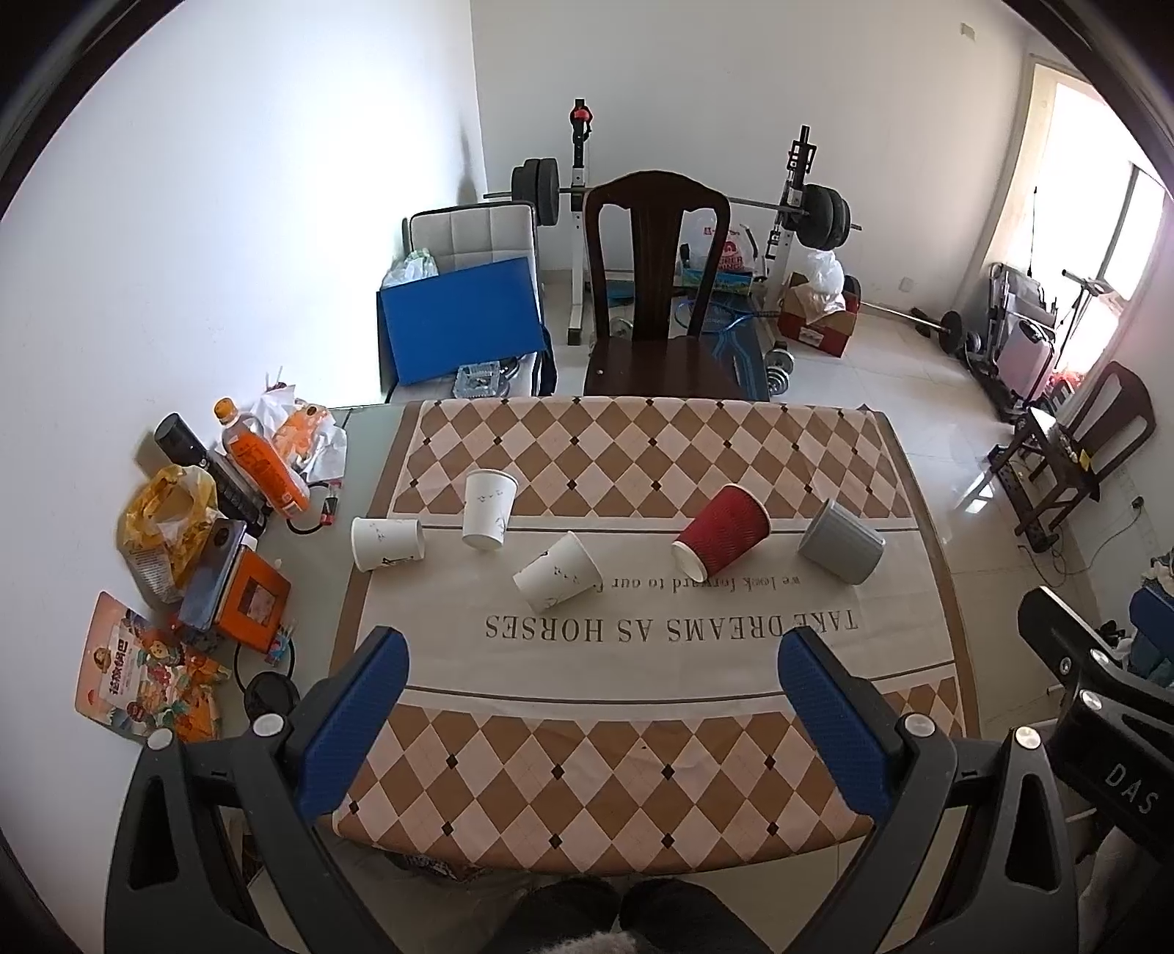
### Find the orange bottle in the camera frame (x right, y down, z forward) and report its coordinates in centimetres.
(-46.7, -7.0, 48.7)

